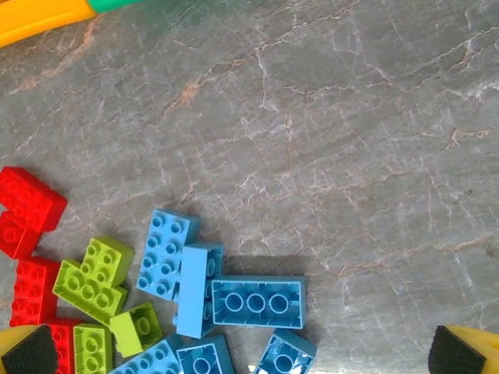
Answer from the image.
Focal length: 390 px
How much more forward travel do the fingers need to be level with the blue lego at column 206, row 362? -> Approx. 13.9 cm.
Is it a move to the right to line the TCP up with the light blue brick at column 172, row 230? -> no
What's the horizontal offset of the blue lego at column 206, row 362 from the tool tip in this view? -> 2.6 cm to the left to line up with the blue lego at column 206, row 362.
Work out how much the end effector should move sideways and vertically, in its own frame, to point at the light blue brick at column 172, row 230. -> The alignment correction needed for the light blue brick at column 172, row 230 in the gripper's own frame is 5.1 cm to the left and 7.7 cm down.
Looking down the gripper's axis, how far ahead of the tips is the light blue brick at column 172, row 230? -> That'd be 18.2 cm.
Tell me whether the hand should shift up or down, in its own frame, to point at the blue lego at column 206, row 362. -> For pointing at the blue lego at column 206, row 362, the required vertical shift in the gripper's own frame is down.
